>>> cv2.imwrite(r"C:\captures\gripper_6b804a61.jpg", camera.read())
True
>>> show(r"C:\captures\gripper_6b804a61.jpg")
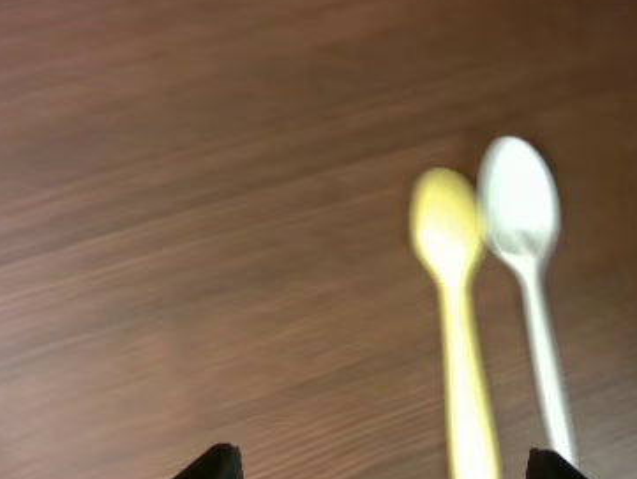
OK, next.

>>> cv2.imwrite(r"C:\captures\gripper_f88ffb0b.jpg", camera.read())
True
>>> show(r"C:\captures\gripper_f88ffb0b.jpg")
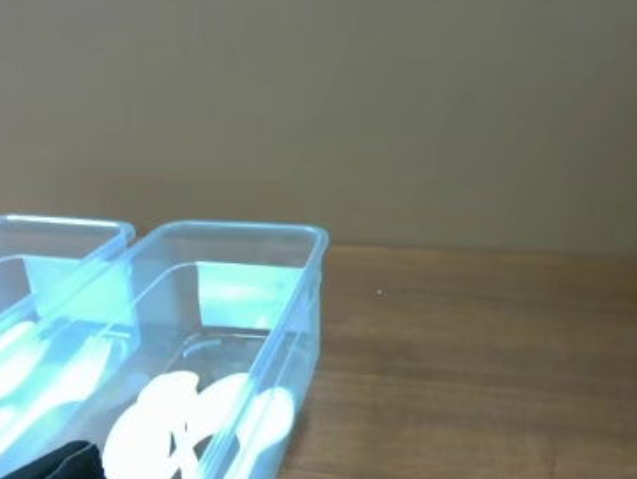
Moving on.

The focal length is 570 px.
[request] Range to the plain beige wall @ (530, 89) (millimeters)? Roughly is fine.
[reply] ~540 mm
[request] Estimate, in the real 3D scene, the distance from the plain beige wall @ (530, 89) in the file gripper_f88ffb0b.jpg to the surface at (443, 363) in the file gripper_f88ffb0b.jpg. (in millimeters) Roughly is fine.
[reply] ~286 mm
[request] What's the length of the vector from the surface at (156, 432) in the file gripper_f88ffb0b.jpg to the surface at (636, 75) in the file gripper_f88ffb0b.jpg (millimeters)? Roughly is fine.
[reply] ~506 mm
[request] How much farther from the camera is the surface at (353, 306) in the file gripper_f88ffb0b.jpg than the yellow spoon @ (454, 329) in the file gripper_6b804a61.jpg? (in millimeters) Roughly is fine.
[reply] 245 mm
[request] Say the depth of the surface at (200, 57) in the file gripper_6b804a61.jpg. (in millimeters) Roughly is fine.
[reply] ~277 mm
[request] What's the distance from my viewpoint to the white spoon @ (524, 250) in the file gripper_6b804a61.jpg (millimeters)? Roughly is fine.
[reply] ~269 mm
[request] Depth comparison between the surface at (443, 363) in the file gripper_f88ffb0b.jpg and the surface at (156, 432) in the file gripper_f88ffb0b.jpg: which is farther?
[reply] The surface at (443, 363) in the file gripper_f88ffb0b.jpg
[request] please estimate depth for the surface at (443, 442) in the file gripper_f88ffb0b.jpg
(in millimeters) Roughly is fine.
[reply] ~352 mm
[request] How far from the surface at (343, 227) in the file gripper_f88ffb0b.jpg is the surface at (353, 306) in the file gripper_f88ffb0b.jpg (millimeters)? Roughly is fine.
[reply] ~148 mm
